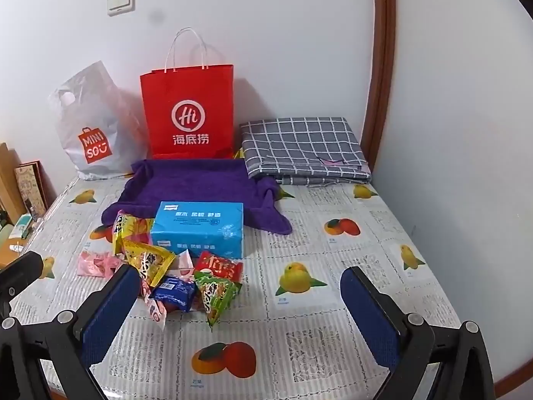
Of the blue tissue pack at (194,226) and the blue packet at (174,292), which is smaller once you account for perspective?
=> blue packet
From the blue packet at (174,292) to the grey checked cloth at (300,151): what is the 3D move in camera-relative left/right, up/down and forward/back? Measure in inches. Use signs: + is right and down and forward.
=> [+9.9, -10.0, +12.6]
Judging by the image, which way, down or up, should the blue packet go to reach the purple towel at (158,181)?
=> up
